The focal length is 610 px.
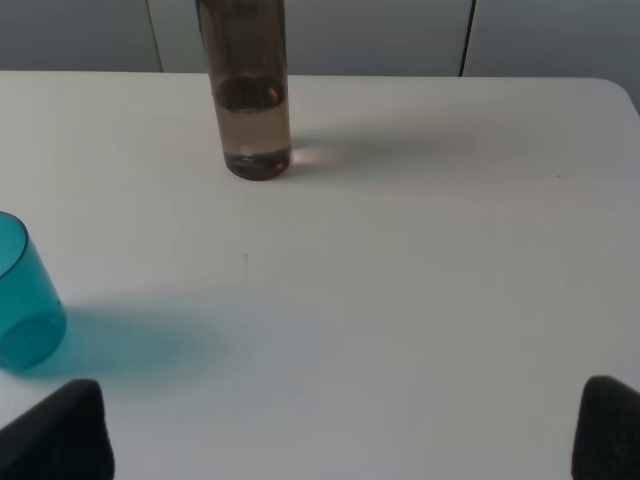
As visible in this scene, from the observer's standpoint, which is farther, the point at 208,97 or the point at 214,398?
the point at 208,97

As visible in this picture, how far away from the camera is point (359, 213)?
0.506 metres

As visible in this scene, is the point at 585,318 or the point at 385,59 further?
the point at 385,59

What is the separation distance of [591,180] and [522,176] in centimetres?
6.0

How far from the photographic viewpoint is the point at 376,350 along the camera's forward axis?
41.7 cm

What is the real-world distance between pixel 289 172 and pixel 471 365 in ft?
0.765

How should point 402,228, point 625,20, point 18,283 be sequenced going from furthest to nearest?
point 625,20 → point 402,228 → point 18,283

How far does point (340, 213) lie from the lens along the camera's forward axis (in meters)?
0.506

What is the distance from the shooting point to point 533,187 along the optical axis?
531mm

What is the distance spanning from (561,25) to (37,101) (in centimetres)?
57.8

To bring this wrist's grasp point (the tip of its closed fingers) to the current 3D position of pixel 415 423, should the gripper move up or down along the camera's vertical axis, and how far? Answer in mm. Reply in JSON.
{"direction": "down", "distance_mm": 84}

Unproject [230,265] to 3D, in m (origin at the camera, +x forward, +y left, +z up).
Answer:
(0.465, 0.070, -0.018)

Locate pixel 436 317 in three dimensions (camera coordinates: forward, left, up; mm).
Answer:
(436, -82, -54)

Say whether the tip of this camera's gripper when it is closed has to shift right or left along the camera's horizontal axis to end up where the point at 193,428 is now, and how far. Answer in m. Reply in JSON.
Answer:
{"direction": "left", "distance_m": 0.082}

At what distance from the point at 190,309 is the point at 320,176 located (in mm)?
173

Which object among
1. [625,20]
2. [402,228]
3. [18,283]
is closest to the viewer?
[18,283]

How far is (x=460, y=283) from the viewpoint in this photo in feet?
1.498

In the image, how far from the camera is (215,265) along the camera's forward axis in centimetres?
46.5

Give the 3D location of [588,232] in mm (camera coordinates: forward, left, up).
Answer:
(495, -214, 7)

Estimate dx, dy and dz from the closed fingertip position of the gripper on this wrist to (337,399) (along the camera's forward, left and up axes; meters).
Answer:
(0.271, -0.007, -0.072)

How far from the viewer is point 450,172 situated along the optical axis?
54.3 centimetres

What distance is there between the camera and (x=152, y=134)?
572 mm

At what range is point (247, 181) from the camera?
1.747 ft

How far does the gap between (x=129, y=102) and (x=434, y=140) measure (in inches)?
11.80

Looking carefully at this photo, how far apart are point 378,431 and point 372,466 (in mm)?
22

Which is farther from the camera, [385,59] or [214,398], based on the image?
[385,59]

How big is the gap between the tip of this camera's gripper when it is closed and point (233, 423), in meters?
0.279
